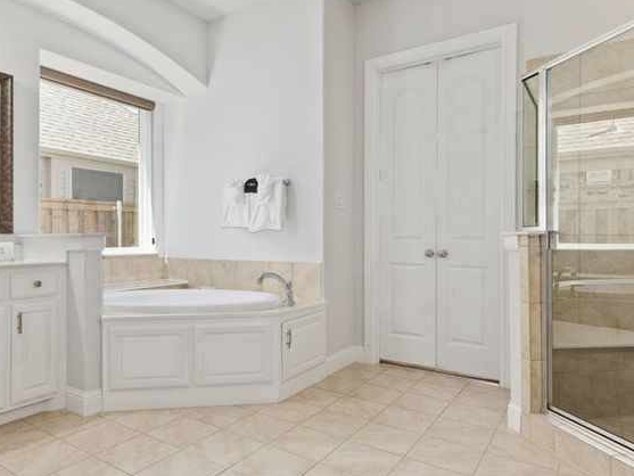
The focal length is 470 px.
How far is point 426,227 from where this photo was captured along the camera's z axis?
3.68 m

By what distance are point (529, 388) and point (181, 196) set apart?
304cm

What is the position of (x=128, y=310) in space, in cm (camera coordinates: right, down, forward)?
(-117, 45, 278)

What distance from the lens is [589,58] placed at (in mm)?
2454

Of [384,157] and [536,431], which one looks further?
[384,157]

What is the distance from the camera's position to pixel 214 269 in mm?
3920

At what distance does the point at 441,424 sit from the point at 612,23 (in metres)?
2.55

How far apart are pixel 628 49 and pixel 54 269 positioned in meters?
3.10

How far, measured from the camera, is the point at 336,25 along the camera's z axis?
3624 mm

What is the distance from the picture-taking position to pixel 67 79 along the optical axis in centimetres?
340

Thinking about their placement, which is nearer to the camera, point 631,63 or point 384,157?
point 631,63

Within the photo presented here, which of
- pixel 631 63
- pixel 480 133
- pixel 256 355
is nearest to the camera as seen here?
pixel 631 63

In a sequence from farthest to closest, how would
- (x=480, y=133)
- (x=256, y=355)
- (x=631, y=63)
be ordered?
(x=480, y=133)
(x=256, y=355)
(x=631, y=63)

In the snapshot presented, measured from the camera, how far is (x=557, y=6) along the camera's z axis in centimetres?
319

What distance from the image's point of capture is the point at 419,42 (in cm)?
364

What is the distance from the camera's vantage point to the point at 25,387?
239cm

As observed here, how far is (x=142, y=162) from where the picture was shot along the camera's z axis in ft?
13.7

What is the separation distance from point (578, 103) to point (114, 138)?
3380 millimetres

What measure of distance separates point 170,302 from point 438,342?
1.99 metres

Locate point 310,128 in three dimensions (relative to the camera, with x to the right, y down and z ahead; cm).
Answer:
(-7, -81, 349)

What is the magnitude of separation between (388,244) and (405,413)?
55.9 inches

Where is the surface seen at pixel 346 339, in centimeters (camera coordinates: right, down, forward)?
(21, 80, 373)
